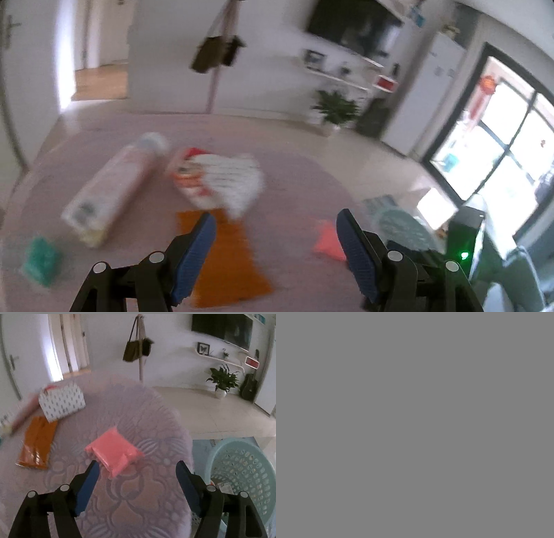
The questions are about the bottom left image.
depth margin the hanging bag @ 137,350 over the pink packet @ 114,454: 105 cm
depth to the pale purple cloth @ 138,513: 11 cm
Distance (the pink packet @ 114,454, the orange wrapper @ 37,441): 15 cm
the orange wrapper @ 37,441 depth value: 16 cm
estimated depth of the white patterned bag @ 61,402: 20 cm
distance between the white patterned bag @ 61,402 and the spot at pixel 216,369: 203 cm
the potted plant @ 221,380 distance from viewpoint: 140 cm
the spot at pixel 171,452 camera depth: 16 cm
